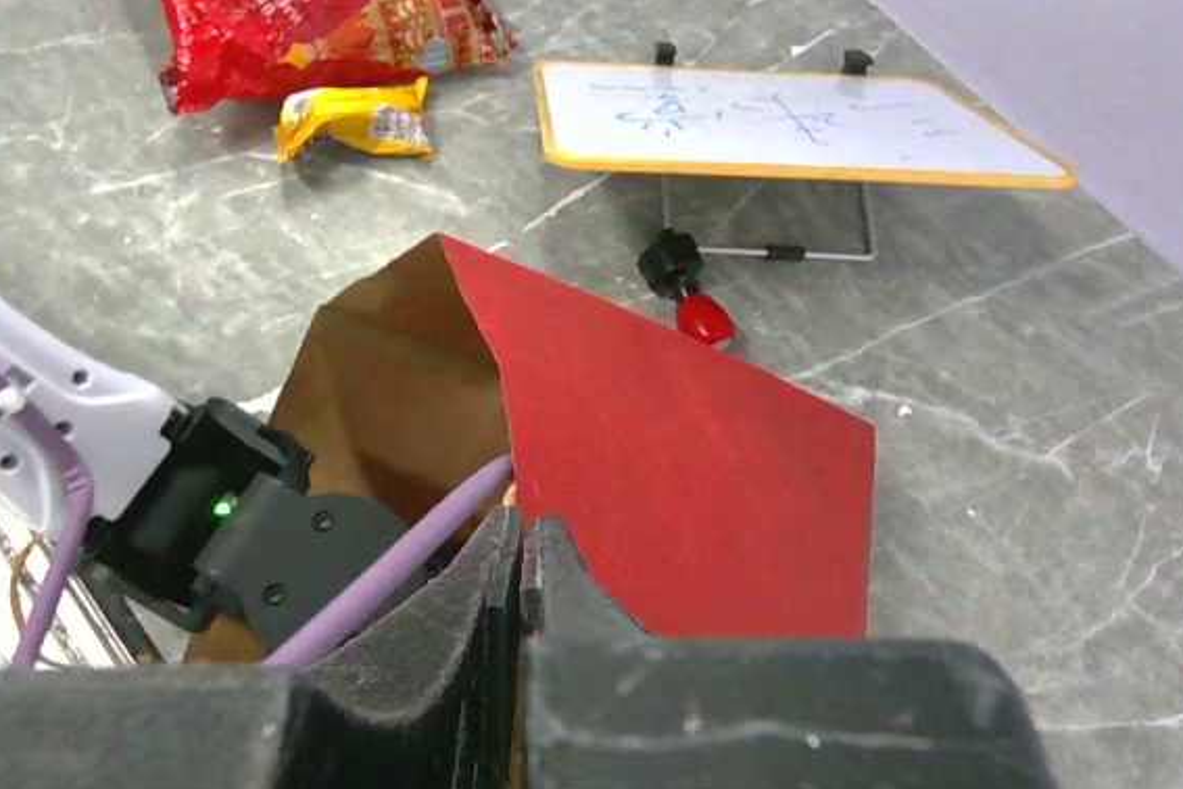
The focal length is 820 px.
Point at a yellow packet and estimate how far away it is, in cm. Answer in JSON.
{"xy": [380, 122], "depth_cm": 54.7}
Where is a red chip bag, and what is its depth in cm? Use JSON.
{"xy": [278, 13], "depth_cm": 52.5}
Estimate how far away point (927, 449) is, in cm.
53.4
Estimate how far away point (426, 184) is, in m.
0.57
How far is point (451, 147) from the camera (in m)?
0.58
